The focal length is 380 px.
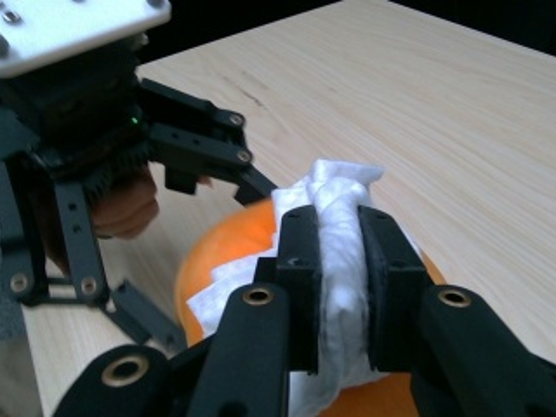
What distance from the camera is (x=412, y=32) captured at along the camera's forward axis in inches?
20.76

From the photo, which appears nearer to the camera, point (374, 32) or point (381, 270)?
point (381, 270)

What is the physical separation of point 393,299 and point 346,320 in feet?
0.036

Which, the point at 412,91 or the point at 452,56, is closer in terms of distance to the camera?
the point at 412,91

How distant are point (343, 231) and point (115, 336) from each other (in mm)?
204

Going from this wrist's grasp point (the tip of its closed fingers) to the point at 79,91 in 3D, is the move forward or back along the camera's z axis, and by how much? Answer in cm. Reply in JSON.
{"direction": "forward", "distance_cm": 3.2}

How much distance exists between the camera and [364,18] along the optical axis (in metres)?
0.580

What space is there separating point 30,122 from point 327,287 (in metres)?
0.136

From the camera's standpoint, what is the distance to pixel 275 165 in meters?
0.345

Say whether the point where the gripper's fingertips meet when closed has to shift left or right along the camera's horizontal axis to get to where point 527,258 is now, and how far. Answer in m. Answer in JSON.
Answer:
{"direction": "right", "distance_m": 0.157}

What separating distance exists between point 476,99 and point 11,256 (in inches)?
16.58

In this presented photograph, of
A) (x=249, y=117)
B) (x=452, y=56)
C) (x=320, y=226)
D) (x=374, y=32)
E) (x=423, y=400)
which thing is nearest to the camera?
(x=423, y=400)

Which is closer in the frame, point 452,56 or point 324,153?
point 324,153

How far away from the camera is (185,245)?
0.951 feet

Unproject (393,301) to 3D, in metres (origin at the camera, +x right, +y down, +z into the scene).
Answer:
(0.023, 0.018, 0.073)

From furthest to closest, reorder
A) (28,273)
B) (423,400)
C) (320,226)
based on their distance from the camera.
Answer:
(28,273)
(320,226)
(423,400)

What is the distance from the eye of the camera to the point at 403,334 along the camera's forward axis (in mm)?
74

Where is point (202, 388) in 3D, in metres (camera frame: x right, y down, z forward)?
(-0.010, 0.023, 0.049)

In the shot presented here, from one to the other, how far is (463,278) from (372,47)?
36.8cm

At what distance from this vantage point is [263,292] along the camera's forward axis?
69mm

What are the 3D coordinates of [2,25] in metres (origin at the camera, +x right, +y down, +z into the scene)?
(-0.085, -0.057, 0.120)

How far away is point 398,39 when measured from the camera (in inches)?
20.30

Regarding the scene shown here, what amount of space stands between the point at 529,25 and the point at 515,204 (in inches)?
53.69

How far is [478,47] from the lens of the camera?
0.479 metres

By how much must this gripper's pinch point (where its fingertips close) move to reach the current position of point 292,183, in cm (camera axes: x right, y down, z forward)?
(-0.1, -2.8, 21.4)

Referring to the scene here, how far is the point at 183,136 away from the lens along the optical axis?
17.8 centimetres

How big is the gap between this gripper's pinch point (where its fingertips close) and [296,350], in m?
0.044
